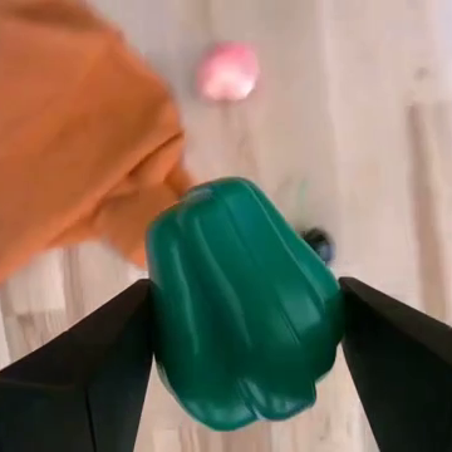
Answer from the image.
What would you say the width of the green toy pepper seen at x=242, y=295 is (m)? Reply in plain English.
To grasp the green toy pepper seen at x=242, y=295, the gripper must open about 0.043 metres.

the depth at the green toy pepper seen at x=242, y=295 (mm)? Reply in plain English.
In camera coordinates, the green toy pepper seen at x=242, y=295 has a depth of 84 millimetres.

